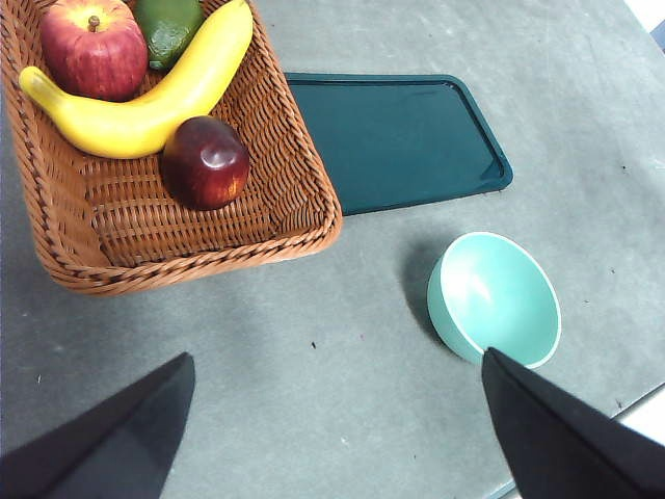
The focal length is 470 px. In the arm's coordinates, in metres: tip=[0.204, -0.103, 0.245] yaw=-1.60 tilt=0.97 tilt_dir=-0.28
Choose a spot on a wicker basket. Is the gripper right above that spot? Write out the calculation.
Wicker basket: at (303, 177)
Going straight down, the gripper lands at: (219, 477)
Gap right in the picture ~ 0.027 m
Gap up in the picture ~ 0.206 m
Picture right, in the arm's axes = (cos(yaw), sin(yaw)) = (cos(-1.60), sin(-1.60)) = (-0.029, -1.000)
Picture up, in the arm's axes = (-sin(yaw), cos(yaw)) = (1.000, -0.029)
Move = gap right * picture right + gap up * picture up = 0.027 * (-0.029, -1.000) + 0.206 * (1.000, -0.029) = (0.205, -0.033) m
Target = tip + move = (0.204, -0.103) + (0.205, -0.033) = (0.409, -0.136) m
Length of the move = sqrt(0.205**2 + (-0.033)**2) = 0.208 m
Lined up (within 0.02 m)? 0.208 >= 0.02, so no
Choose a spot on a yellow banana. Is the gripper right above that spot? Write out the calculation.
Yellow banana: at (157, 99)
Going straight down, the gripper lands at: (219, 477)
Gap right in the picture ~ -0.088 m
Gap up in the picture ~ 0.242 m
Picture right, in the arm's axes = (cos(yaw), sin(yaw)) = (cos(-1.60), sin(-1.60)) = (-0.029, -1.000)
Picture up, in the arm's axes = (-sin(yaw), cos(yaw)) = (1.000, -0.029)
Move = gap right * picture right + gap up * picture up = -0.088 * (-0.029, -1.000) + 0.242 * (1.000, -0.029) = (0.245, 0.081) m
Target = tip + move = (0.204, -0.103) + (0.245, 0.081) = (0.449, -0.022) m
Length of the move = sqrt(0.245**2 + 0.081**2) = 0.258 m
Lined up (within 0.02 m)? 0.258 >= 0.02, so no
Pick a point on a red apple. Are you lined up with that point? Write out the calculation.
Red apple: at (95, 47)
Going straight down, the gripper lands at: (219, 477)
Gap right in the picture ~ -0.130 m
Gap up in the picture ~ 0.245 m
Picture right, in the arm's axes = (cos(yaw), sin(yaw)) = (cos(-1.60), sin(-1.60)) = (-0.029, -1.000)
Picture up, in the arm's axes = (-sin(yaw), cos(yaw)) = (1.000, -0.029)
Move = gap right * picture right + gap up * picture up = -0.130 * (-0.029, -1.000) + 0.245 * (1.000, -0.029) = (0.249, 0.123) m
Target = tip + move = (0.204, -0.103) + (0.249, 0.123) = (0.453, 0.020) m
Length of the move = sqrt(0.249**2 + 0.123**2) = 0.278 m
Lined up (within 0.02 m)? 0.278 >= 0.02, so no
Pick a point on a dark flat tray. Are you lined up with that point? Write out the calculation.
Dark flat tray: at (400, 136)
Going straight down, the gripper lands at: (219, 477)
Gap right in the picture ~ 0.144 m
Gap up in the picture ~ 0.337 m
Picture right, in the arm's axes = (cos(yaw), sin(yaw)) = (cos(-1.60), sin(-1.60)) = (-0.029, -1.000)
Picture up, in the arm's axes = (-sin(yaw), cos(yaw)) = (1.000, -0.029)
Move = gap right * picture right + gap up * picture up = 0.144 * (-0.029, -1.000) + 0.337 * (1.000, -0.029) = (0.333, -0.154) m
Target = tip + move = (0.204, -0.103) + (0.333, -0.154) = (0.537, -0.257) m
Length of the move = sqrt(0.333**2 + (-0.154)**2) = 0.367 m
Lined up (within 0.02 m)? 0.367 >= 0.02, so no
